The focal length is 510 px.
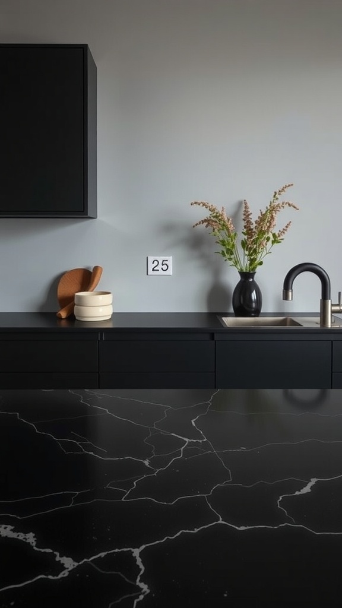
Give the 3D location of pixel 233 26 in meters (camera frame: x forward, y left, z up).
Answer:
(2.77, -0.34, 1.50)

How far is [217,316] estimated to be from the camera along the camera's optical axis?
2.76 m

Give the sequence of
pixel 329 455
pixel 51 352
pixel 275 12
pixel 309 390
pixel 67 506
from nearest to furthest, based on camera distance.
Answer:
pixel 67 506 → pixel 329 455 → pixel 309 390 → pixel 51 352 → pixel 275 12

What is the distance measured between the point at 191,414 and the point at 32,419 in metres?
0.33

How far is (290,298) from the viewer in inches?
94.7

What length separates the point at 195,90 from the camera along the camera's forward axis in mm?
2807

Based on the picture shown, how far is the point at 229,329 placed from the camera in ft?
7.57

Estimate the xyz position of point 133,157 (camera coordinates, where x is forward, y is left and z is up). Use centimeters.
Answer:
(284, 21, 81)

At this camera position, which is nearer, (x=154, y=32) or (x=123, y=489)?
(x=123, y=489)

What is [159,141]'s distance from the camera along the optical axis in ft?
9.28

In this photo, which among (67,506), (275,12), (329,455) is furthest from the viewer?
(275,12)

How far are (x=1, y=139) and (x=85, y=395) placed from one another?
1.71 m

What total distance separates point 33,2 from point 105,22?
40 centimetres

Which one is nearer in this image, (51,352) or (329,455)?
(329,455)

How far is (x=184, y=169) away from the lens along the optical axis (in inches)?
112

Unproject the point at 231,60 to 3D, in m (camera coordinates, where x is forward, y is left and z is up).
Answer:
(2.79, -0.33, 1.33)

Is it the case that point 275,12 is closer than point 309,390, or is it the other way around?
point 309,390

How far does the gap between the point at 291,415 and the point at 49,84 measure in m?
2.07

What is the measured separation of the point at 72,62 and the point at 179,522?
2346mm

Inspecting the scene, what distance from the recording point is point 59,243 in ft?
9.44

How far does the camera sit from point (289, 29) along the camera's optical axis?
2779 millimetres

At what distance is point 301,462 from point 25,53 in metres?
2.34

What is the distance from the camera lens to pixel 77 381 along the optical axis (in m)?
2.34
